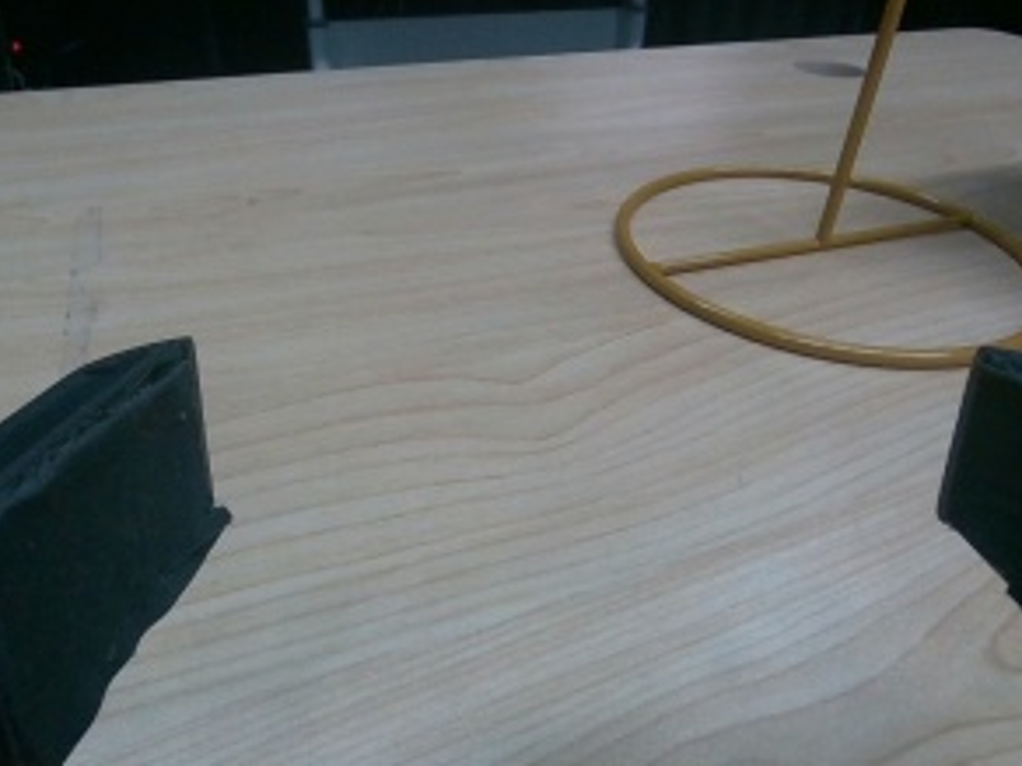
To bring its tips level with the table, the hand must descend sixty-two millimetres.
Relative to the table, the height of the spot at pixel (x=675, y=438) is zero millimetres.
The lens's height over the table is one hundred thirty-two millimetres.
